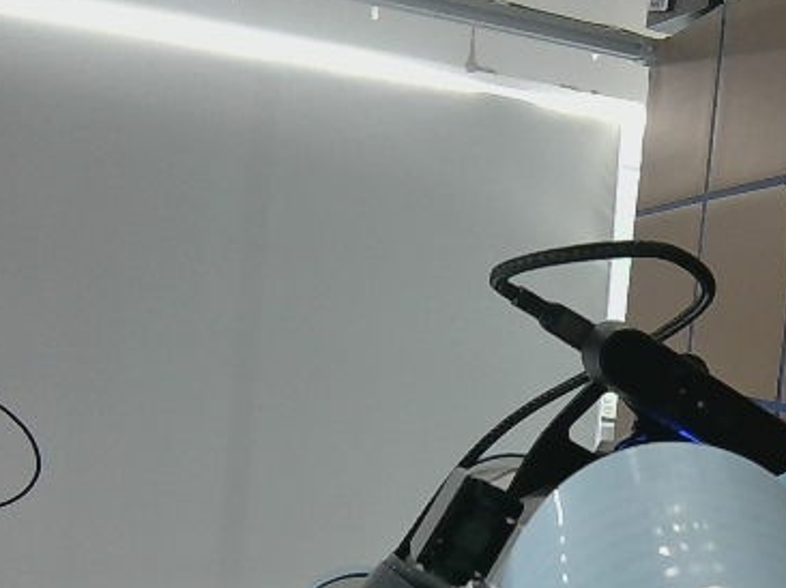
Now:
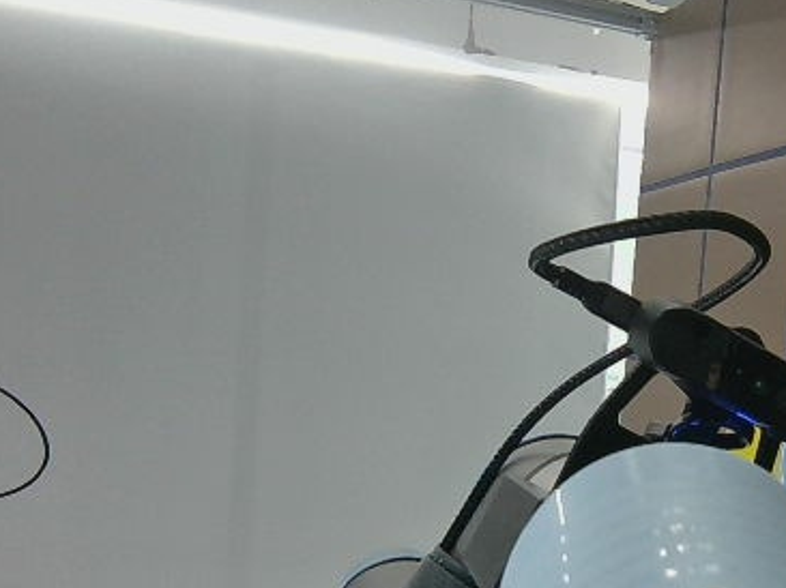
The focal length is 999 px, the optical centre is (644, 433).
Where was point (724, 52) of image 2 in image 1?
[721, 81]
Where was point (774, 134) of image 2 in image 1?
[767, 163]
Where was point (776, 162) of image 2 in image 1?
[769, 191]
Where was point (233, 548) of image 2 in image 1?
[224, 562]
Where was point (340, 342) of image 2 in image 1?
[335, 357]
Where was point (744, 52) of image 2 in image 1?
[740, 82]
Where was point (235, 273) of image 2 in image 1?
[231, 288]
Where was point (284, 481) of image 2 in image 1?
[277, 496]
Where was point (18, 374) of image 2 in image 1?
[13, 386]
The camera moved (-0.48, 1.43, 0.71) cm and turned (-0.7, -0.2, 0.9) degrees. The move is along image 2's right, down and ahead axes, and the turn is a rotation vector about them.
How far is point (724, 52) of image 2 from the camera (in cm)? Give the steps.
Same point in image 1: (721, 81)
Lens distortion: small
Corrected for the turn = (721, 81) rotated by (0.7, 0.2, -0.9) degrees = (719, 66)
Parallax in y = 66 - 52 = 14 px
Pixels from centre = 66 - 433 = -367 px
Depth = (focal length · move down - pixels from centre · move ahead) / parallax = (999 · 1.43 - (-367) · 0.71) / 14 = (1428.57 - (-260.57)) / 14 = 1689.14 / 14 = 120.7 cm
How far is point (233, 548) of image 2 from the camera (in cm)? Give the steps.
Same point in image 1: (224, 562)
Lens distortion: small
Corrected for the turn = (224, 562) rotated by (0.7, 0.2, -0.9) degrees = (231, 556)
Parallax in y = 556 - 548 = 8 px, too small to triangulate
Depth by eye ≈ 166.0 cm
